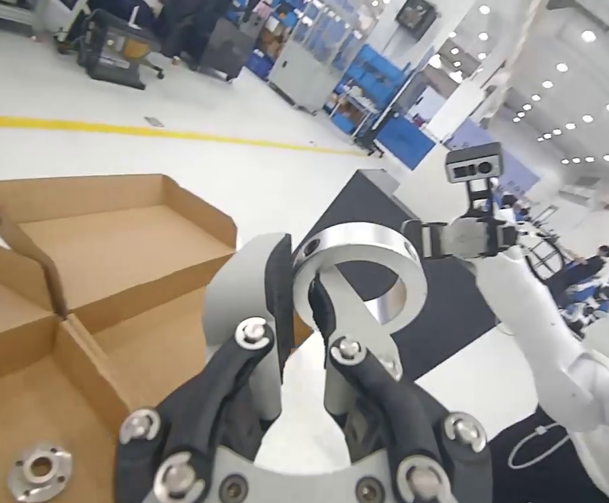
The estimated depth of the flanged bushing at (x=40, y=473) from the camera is 0.286 m.
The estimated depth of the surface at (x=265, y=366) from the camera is 0.079 m.
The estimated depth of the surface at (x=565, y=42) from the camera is 6.083 m.
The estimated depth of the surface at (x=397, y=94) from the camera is 5.790 m.
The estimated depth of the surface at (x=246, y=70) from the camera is 5.708 m.
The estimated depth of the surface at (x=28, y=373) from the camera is 0.345 m.
